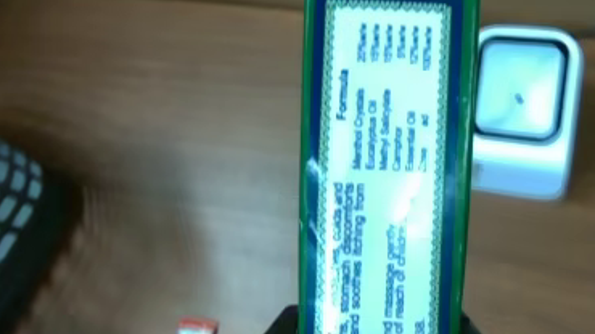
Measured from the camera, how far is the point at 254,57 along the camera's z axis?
1.951 feet

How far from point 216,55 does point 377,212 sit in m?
0.566

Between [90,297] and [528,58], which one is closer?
[528,58]

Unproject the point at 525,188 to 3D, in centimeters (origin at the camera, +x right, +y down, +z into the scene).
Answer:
(18.8, 1.9, 40.9)

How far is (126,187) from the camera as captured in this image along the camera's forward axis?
0.586 meters

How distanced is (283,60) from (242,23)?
0.276ft

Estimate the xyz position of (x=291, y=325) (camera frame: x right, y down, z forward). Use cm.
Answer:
(-0.1, 2.5, 8.4)

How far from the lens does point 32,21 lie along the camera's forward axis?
29.89 inches

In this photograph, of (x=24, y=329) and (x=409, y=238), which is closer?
(x=409, y=238)

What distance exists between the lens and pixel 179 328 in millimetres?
499

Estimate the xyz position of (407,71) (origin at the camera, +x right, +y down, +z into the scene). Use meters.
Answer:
(0.016, -0.014, 0.073)

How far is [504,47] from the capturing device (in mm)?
390

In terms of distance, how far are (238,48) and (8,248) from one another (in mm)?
305

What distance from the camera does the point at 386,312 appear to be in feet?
0.252

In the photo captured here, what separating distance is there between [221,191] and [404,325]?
471 millimetres

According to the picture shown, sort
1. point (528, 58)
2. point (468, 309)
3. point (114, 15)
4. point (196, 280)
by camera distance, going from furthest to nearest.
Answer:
1. point (114, 15)
2. point (196, 280)
3. point (468, 309)
4. point (528, 58)

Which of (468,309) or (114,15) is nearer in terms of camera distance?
(468,309)

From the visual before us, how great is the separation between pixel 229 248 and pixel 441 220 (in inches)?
17.71

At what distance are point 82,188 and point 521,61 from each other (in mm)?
473

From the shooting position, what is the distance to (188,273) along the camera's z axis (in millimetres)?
517

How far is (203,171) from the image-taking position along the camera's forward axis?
55.8cm

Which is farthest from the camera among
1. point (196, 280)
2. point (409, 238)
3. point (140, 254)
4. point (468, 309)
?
point (140, 254)

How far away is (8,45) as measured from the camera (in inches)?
29.74
